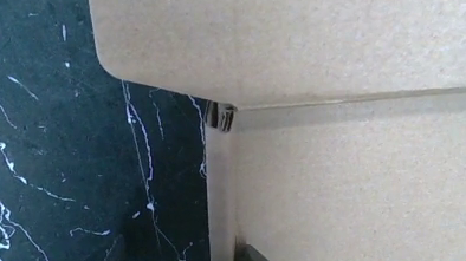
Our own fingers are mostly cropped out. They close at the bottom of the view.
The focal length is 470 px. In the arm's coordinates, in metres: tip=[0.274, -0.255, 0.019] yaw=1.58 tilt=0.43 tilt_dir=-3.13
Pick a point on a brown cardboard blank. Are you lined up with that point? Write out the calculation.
Brown cardboard blank: pixel (247, 8)
Spot straight below the gripper: (180, 249)
Gap right in the image ≈ 0.016 m
Gap up in the image ≈ 0.074 m
Image right, in the arm's axes = (cos(yaw), sin(yaw)) = (cos(1.58), sin(1.58)) = (-0.009, 1.000)
Image up, in the arm's axes = (-sin(yaw), cos(yaw)) = (-1.000, -0.009)
Move = gap right · image right + gap up · image up = 0.016 · (-0.009, 1.000) + 0.074 · (-1.000, -0.009) = (-0.074, 0.015) m
Goal = tip + move = (0.274, -0.255) + (-0.074, 0.015) = (0.200, -0.240) m
Length of the move = √((-0.074)² + 0.015²) = 0.076 m
Lined up (within 0.02 m)? 0.076 ≥ 0.02, so no
